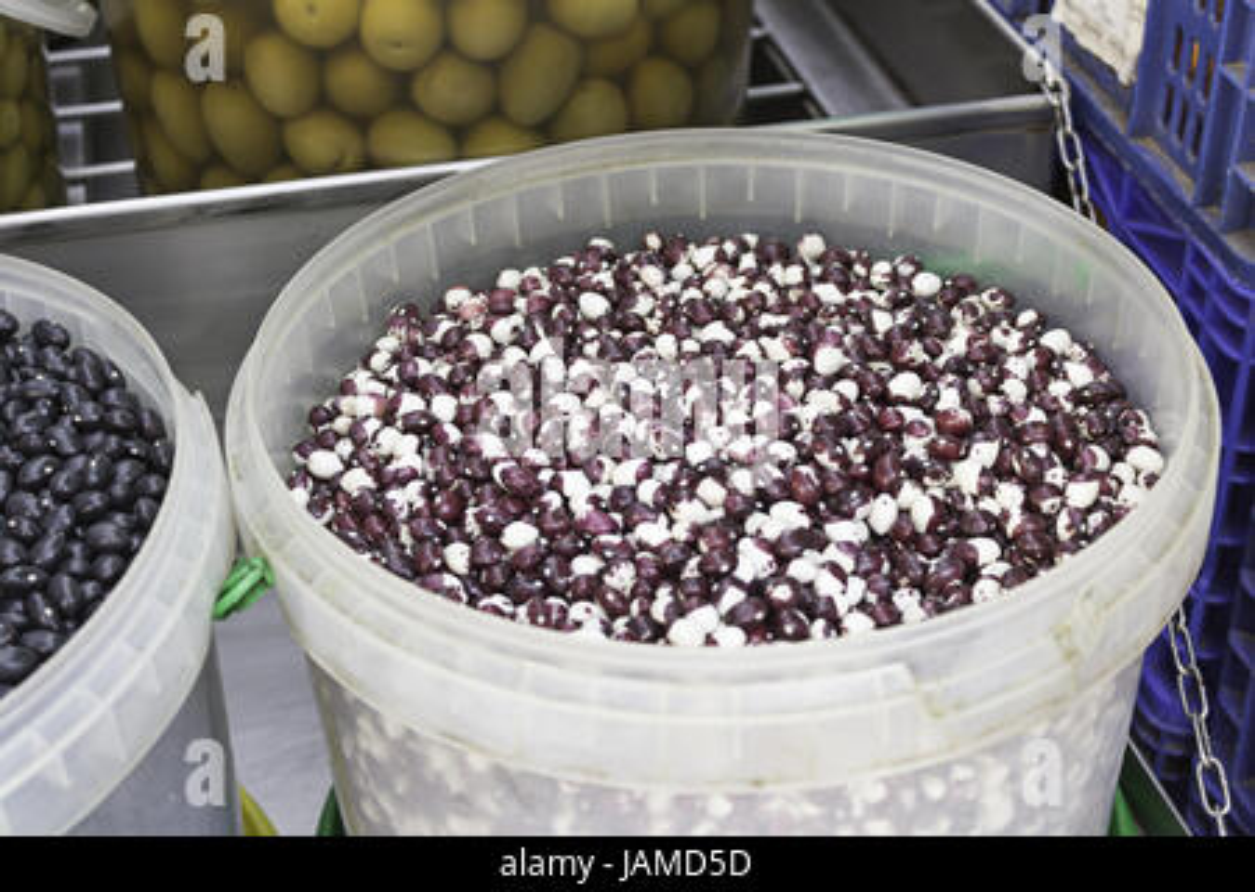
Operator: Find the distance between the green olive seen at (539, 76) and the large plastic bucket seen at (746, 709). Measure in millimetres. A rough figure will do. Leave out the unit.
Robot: 297
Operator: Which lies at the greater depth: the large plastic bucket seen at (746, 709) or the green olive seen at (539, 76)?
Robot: green olive
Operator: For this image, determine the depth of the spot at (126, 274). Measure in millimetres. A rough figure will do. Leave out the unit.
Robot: 935
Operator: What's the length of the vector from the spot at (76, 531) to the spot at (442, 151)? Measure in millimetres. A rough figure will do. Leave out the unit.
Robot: 227
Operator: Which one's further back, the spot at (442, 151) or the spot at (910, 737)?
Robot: spot at (442, 151)
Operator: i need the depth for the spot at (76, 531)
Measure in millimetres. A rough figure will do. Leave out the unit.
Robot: 778
